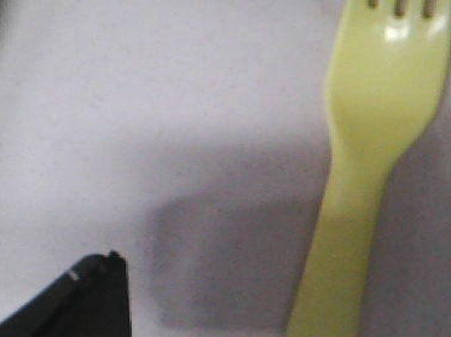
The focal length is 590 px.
State whether the fork located at column 389, row 63 appears left or right of the gripper. Tell me briefly. Answer: Right for the fork located at column 389, row 63.
Along the approach axis only, how far from the fingertips to the fork located at column 389, row 63? Tell me briefly. Answer: About 1.2 inches.
Looking at this wrist-camera photo, should the end effector go up or down to be pointed right at the fork located at column 389, row 63? Tell me briefly. Answer: Up, toward the fork located at column 389, row 63.
